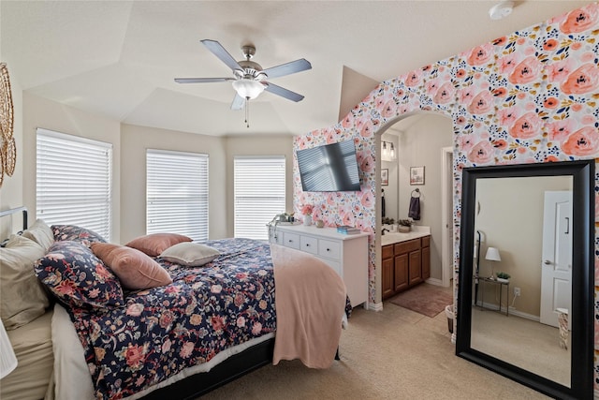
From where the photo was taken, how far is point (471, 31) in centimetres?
224

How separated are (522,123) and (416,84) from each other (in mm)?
1074

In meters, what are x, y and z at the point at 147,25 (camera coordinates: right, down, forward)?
(-1.26, -1.44, 2.24)

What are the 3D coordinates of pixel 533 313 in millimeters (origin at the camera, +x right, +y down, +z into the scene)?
(1846, 892, 2141)

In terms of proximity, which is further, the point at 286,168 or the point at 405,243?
the point at 286,168

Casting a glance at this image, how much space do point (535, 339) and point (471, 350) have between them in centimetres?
48

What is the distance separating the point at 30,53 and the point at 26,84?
1.69 feet

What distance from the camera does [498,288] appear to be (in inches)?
90.9

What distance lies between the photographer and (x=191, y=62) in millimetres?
2789

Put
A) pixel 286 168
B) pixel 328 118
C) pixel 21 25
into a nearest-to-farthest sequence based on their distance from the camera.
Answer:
pixel 21 25
pixel 328 118
pixel 286 168

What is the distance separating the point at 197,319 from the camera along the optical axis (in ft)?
5.31

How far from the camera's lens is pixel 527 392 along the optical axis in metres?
1.96

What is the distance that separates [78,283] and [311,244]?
258 centimetres

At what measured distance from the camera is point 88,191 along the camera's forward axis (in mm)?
3350

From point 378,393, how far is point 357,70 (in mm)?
2998

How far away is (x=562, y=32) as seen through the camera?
2.01 meters

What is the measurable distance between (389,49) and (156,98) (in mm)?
2936

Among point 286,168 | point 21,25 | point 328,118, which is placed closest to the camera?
point 21,25

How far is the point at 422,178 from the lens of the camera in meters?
4.48

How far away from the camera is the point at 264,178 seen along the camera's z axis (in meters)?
4.84

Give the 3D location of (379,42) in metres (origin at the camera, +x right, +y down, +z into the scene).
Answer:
(0.72, -1.41, 2.43)

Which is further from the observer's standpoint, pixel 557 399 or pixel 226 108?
pixel 226 108

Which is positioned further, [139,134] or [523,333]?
[139,134]
